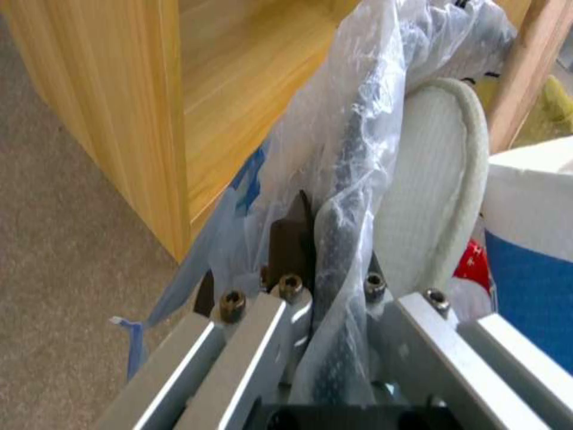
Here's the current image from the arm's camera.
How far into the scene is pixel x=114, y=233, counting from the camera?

Roughly 43.7 cm.

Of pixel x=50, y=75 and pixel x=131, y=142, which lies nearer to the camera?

Pixel x=131, y=142.

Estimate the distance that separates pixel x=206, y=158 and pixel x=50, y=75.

Roughly 23.5 cm.

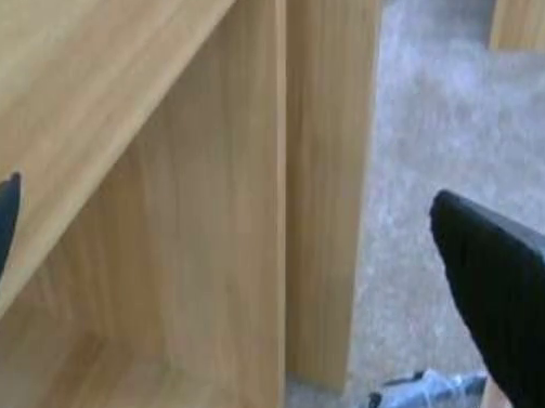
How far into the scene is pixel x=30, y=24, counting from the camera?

Roughly 12.5 cm.

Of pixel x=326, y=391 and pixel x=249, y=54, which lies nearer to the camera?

Pixel x=249, y=54.

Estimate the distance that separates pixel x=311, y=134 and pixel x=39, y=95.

Roughly 33.4 cm.

